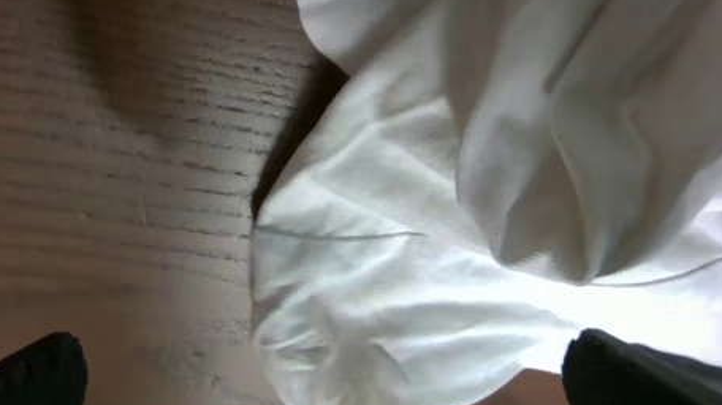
point (x=19, y=171) or point (x=721, y=29) nearer to camera
point (x=721, y=29)
What distance separates point (x=488, y=214) from the camera, in centimetres?
10
Point (x=440, y=310) vs point (x=51, y=52), which is nearer the lens?
point (x=51, y=52)
How far back from the lens is point (x=273, y=211), in centimetres?
13
distance camera point (x=662, y=32)
[centimetres]
9
Can you measure point (x=721, y=29) to point (x=19, y=171), in centimetres?
15
